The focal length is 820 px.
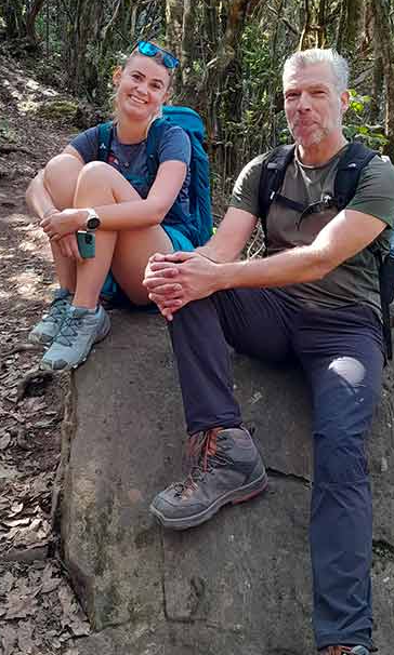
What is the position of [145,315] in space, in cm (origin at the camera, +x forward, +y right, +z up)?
(420, -26, 7)

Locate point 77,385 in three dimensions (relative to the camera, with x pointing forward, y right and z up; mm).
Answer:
(3834, -558, -268)

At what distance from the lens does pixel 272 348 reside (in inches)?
143

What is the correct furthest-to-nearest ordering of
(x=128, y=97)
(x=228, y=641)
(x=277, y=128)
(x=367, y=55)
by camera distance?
1. (x=277, y=128)
2. (x=367, y=55)
3. (x=128, y=97)
4. (x=228, y=641)

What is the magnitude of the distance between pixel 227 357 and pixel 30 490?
131 cm

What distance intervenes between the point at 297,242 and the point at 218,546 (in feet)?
4.35

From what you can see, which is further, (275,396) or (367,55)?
(367,55)

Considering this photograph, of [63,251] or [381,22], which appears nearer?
[63,251]

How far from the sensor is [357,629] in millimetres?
2865

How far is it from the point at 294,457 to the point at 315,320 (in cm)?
61

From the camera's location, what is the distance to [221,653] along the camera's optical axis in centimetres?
320

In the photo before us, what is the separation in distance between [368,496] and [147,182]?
5.99 feet

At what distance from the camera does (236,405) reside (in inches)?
134

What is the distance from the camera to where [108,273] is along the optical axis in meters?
4.03

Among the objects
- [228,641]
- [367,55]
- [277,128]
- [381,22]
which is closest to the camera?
[228,641]

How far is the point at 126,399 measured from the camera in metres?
3.78

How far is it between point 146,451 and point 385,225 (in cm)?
140

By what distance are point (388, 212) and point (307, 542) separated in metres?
1.38

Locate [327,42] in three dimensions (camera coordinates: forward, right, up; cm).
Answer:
(1042, 170, 370)

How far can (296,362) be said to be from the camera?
12.4ft

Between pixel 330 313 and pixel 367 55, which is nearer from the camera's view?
pixel 330 313

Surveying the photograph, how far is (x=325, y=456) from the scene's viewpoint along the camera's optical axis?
309 centimetres

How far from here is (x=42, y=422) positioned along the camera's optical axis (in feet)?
14.8
